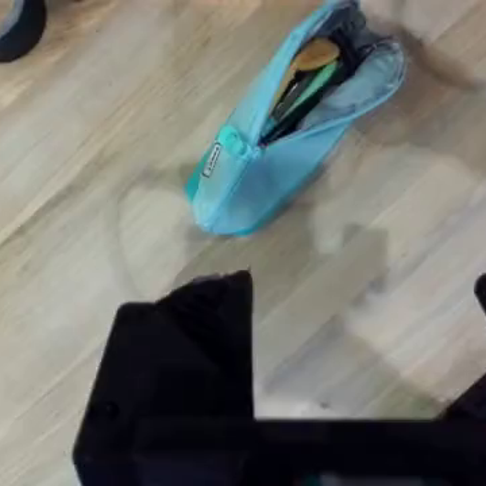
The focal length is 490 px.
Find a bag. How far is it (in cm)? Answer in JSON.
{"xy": [253, 170], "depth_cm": 39.4}
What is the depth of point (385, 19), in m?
0.478
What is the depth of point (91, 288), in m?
0.488
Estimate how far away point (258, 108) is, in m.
0.385
